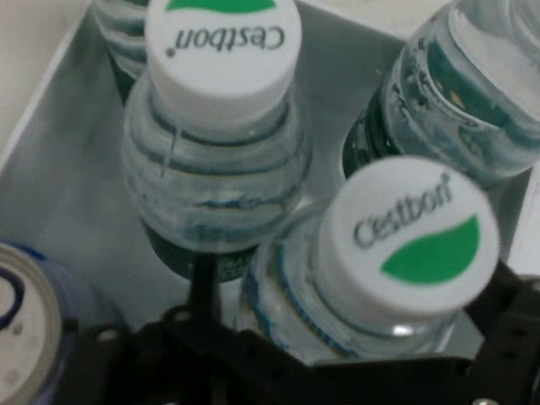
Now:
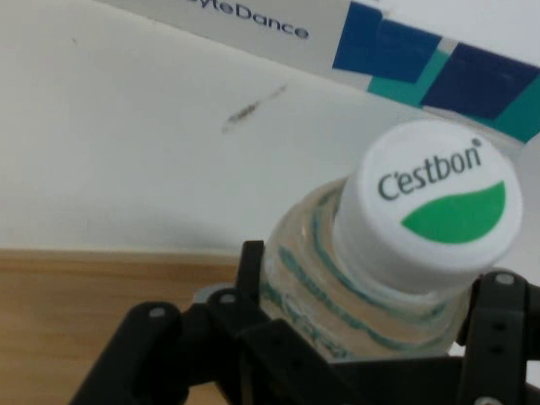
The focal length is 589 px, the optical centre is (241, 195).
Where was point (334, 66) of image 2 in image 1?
out of view
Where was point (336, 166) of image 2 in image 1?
out of view
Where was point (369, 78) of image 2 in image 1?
out of view
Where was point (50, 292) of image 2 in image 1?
out of view
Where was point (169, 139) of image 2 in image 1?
out of view
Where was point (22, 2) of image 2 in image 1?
out of view
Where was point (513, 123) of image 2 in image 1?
out of view
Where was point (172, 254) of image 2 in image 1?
out of view
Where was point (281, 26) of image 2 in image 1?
out of view
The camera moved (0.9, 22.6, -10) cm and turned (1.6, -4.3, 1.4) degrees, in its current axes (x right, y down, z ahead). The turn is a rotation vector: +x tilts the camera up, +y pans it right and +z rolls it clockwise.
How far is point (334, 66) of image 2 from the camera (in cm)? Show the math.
In image 1: out of view, so can't triangulate
Depth ≈ 35.0 cm
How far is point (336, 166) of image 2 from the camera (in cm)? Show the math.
In image 1: out of view, so can't triangulate
Depth ≈ 34.7 cm
